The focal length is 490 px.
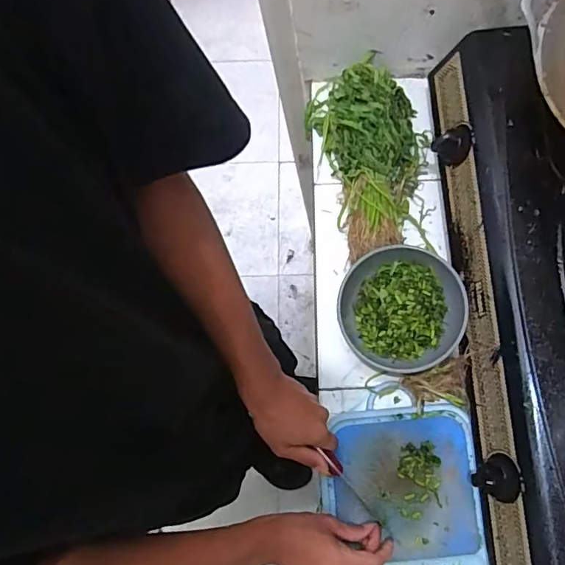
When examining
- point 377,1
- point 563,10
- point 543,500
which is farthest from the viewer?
point 377,1

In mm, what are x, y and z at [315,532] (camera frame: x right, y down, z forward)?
(39, 271, 505)

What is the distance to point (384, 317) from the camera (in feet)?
2.018

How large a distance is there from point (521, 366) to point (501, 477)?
12.4 cm

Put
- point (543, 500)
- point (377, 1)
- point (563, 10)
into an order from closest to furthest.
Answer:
point (543, 500), point (563, 10), point (377, 1)

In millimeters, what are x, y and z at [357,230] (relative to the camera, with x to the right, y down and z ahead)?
(104, -65, 640)

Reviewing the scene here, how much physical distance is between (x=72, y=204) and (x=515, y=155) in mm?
487

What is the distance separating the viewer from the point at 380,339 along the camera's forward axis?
617mm

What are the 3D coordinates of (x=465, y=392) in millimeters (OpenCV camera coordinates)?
(236, 141, 582)

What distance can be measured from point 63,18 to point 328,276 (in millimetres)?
450

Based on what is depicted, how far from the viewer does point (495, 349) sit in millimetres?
536

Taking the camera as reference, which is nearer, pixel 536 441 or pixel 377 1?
pixel 536 441

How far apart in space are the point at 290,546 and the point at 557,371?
344mm

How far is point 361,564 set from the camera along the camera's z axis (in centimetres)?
49.2

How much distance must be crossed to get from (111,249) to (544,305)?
44.3 centimetres

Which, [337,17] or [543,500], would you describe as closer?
[543,500]

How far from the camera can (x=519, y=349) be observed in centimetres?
51.1

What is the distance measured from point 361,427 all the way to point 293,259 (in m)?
0.970

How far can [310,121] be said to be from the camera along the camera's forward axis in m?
0.773

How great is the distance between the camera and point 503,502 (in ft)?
1.632

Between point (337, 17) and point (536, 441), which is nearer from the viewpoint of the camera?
point (536, 441)

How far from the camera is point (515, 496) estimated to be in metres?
0.484

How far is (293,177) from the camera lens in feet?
5.255
